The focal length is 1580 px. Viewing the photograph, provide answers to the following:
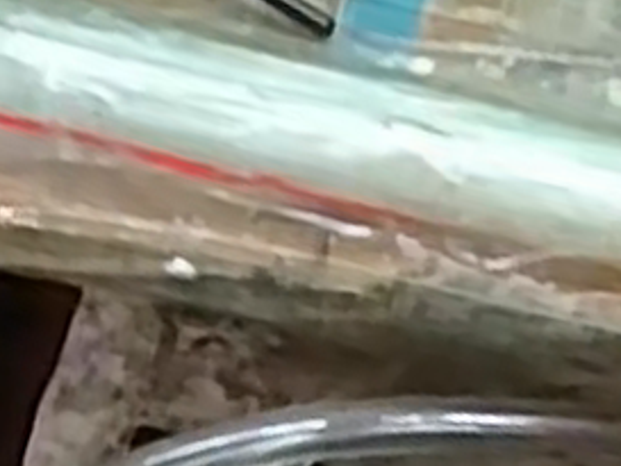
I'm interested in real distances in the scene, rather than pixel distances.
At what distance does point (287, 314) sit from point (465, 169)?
0.036 metres

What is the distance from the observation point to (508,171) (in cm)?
23.8

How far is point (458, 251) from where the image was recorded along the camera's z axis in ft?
0.792

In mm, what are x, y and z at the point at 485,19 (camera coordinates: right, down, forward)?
(32, -39, 289)

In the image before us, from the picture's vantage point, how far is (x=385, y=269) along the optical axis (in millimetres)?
244

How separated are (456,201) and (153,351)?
0.389 ft

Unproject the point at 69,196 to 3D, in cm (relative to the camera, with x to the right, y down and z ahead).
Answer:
(-3.8, -0.6, 25.1)

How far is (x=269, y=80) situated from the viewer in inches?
9.80

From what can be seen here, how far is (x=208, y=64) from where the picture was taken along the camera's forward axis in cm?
25.2

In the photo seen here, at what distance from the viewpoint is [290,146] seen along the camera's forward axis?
24.6 centimetres

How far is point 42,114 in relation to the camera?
0.250m

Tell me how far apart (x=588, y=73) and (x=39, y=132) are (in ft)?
0.313

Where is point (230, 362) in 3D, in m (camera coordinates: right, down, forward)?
(-0.017, 0.028, 0.342)

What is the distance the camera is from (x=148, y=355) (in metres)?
0.340

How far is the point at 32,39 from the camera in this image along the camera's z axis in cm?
25.4

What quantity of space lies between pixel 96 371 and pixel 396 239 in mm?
116

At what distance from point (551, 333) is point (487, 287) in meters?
0.012
